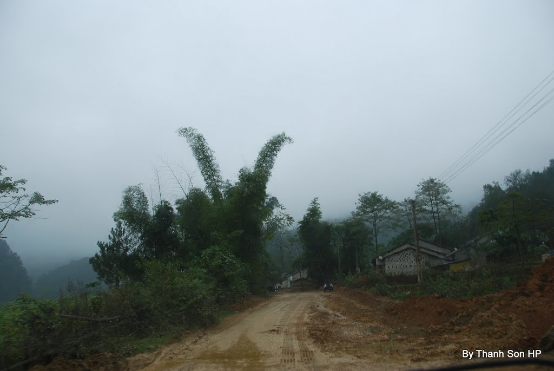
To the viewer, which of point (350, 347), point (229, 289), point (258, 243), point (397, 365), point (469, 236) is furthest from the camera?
point (469, 236)

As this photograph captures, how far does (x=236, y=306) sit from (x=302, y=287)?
30036mm

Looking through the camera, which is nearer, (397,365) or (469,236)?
(397,365)

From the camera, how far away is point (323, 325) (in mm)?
10141

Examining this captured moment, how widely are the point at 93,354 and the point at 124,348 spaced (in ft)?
2.74

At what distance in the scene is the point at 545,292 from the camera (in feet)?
25.6

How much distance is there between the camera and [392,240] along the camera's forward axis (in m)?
48.3

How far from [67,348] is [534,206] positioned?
18.3 metres

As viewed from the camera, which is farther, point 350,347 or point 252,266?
point 252,266

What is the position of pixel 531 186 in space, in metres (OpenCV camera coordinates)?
(32.26, 0.07, 41.50)

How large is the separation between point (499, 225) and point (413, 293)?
17.6 feet

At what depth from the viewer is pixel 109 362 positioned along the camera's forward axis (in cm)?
625

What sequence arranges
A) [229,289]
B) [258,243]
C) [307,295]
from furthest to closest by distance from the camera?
[307,295]
[258,243]
[229,289]

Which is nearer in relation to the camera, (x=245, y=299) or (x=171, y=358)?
(x=171, y=358)

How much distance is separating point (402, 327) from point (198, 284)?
6.96 m

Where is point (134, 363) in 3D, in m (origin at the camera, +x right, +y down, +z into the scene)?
(-2.89, 3.60, 6.62)

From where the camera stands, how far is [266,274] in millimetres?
27344

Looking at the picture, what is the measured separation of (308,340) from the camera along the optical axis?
7980 mm

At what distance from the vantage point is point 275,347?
7.40 metres

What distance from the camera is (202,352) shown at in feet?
24.6

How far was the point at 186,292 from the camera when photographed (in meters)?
11.4

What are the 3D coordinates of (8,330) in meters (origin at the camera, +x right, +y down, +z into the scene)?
(-5.09, 2.75, 6.20)

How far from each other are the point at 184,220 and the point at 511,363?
2031cm
